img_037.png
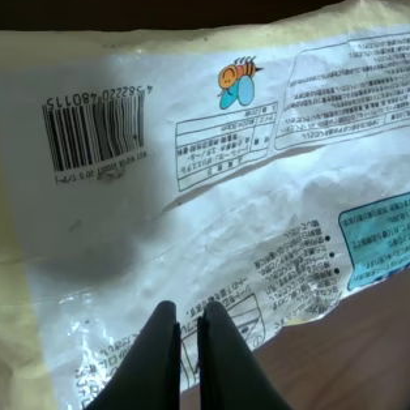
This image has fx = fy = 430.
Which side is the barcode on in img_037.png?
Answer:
Left.
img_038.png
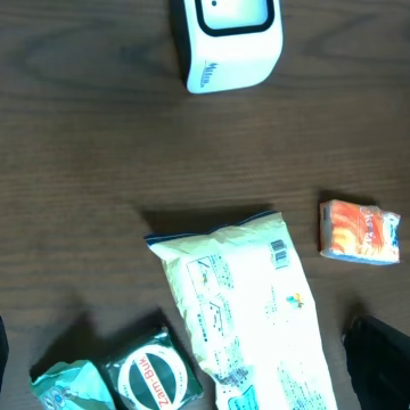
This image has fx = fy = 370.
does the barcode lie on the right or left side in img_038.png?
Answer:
Right.
